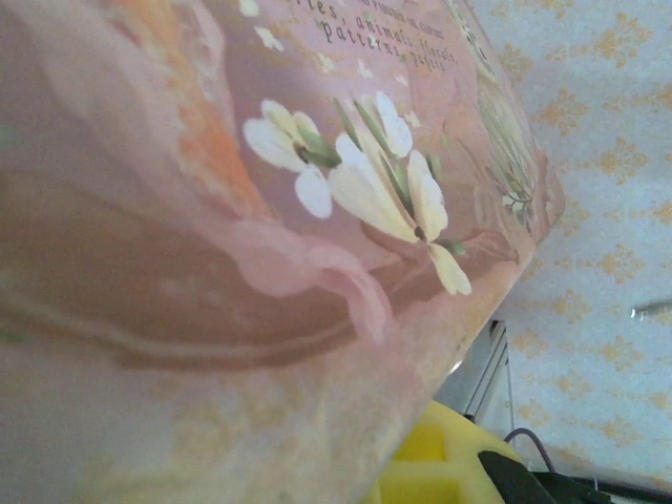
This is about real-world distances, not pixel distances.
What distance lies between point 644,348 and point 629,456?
19.9 cm

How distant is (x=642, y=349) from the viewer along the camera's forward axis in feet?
1.925

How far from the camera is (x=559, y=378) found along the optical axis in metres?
0.668

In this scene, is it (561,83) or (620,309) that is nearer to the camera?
(561,83)

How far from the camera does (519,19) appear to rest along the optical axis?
0.531m

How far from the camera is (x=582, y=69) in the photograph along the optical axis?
51.4cm

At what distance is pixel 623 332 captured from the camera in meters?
0.592

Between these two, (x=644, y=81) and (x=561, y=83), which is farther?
(x=561, y=83)

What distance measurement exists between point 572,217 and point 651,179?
99mm

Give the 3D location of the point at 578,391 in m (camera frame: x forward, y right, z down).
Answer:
(0.658, 0.397, 0.222)

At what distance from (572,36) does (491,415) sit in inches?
20.77

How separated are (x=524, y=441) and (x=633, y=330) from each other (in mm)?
278

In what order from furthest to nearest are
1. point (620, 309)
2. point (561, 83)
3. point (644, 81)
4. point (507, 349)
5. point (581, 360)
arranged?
point (507, 349)
point (581, 360)
point (620, 309)
point (561, 83)
point (644, 81)

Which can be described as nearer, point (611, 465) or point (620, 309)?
point (620, 309)

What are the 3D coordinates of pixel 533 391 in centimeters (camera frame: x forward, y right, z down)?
(70.0, 34.7, 23.6)

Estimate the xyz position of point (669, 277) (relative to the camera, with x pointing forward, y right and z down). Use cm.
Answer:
(54.0, 44.7, 3.3)

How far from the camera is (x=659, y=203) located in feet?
1.700

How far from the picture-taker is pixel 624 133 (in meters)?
0.513

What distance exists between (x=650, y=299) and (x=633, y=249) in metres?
0.076

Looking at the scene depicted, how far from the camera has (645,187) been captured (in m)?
0.521

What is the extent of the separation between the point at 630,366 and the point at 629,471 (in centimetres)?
19.5

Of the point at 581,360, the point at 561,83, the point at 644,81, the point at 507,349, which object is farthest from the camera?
the point at 507,349

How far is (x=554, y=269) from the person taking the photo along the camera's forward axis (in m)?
0.614
